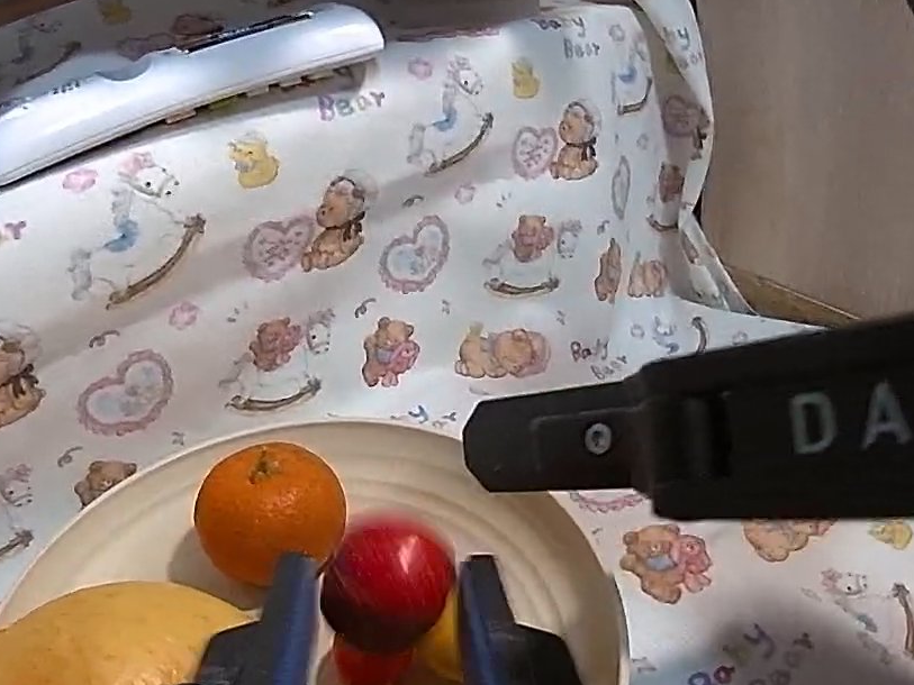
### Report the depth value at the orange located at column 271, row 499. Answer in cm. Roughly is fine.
21 centimeters.

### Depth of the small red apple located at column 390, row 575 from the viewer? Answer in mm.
109 millimeters.

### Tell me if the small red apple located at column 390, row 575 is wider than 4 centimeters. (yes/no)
No.

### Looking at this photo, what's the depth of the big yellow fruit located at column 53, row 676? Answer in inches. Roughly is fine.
4 inches.

